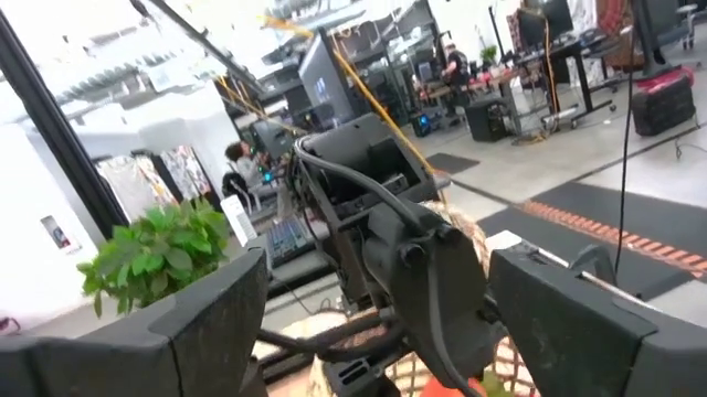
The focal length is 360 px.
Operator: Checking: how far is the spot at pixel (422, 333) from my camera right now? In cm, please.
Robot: 21.8 centimetres
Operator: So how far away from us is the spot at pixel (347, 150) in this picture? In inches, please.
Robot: 10.5 inches
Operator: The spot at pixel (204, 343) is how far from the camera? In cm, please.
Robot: 6.8 centimetres
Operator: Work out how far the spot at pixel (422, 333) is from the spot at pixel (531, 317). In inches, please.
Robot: 5.5 inches
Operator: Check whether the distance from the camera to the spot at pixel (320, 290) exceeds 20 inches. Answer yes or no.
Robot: yes
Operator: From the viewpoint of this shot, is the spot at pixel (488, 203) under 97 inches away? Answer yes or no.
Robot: no
